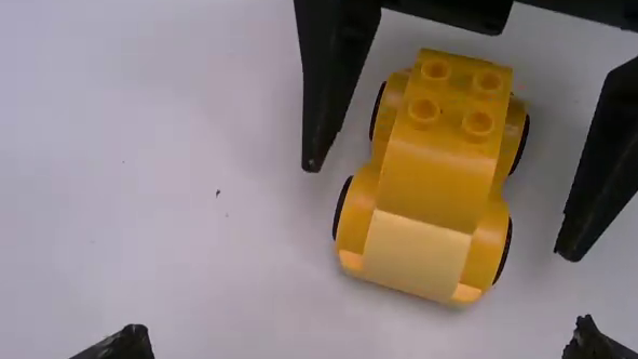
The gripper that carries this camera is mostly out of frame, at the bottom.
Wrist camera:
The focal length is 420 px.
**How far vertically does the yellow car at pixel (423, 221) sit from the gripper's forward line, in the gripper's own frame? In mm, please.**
up: 7 millimetres

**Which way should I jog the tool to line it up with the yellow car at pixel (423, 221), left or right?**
right

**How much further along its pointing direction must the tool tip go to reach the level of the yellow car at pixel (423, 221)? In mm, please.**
~46 millimetres

